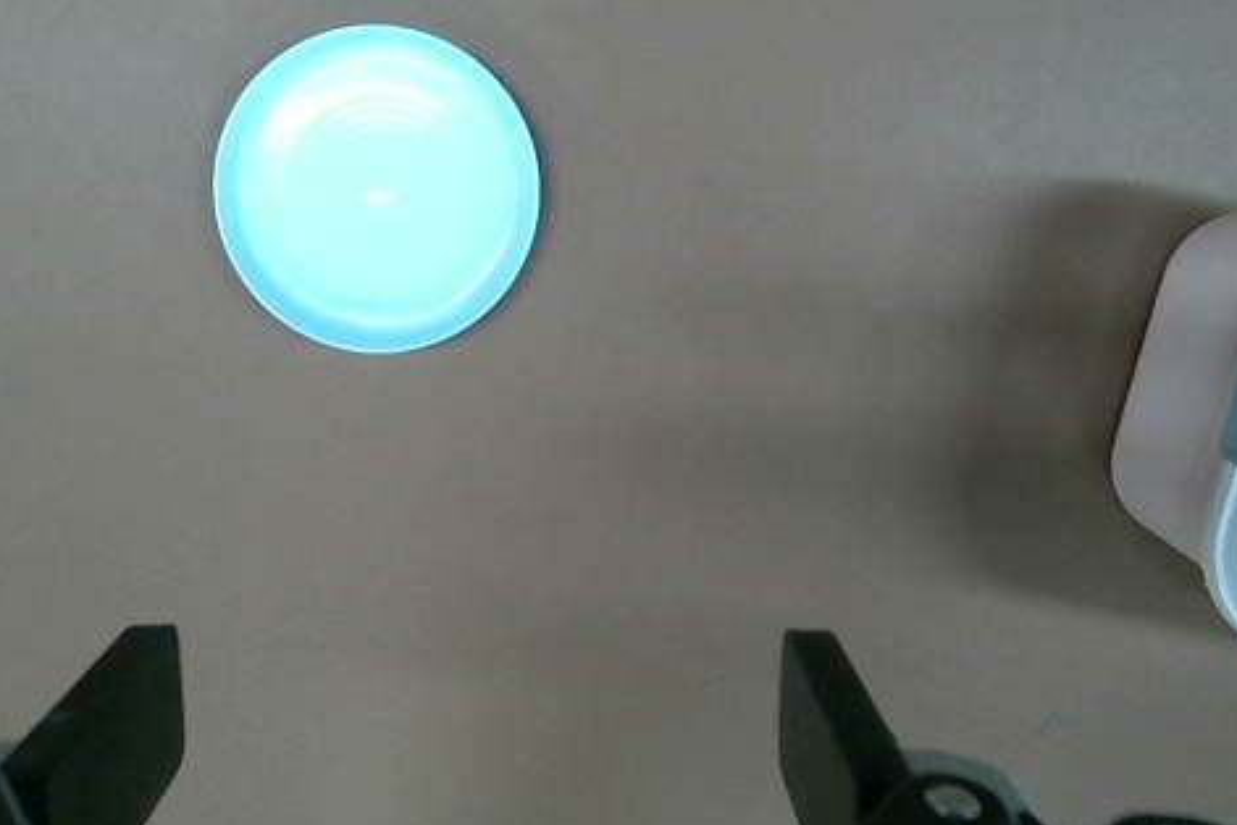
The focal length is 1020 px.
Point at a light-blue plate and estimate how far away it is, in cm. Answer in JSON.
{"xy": [374, 161], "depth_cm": 59.0}
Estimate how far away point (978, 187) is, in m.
0.597
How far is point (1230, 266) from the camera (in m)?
0.524
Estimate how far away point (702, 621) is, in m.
0.629
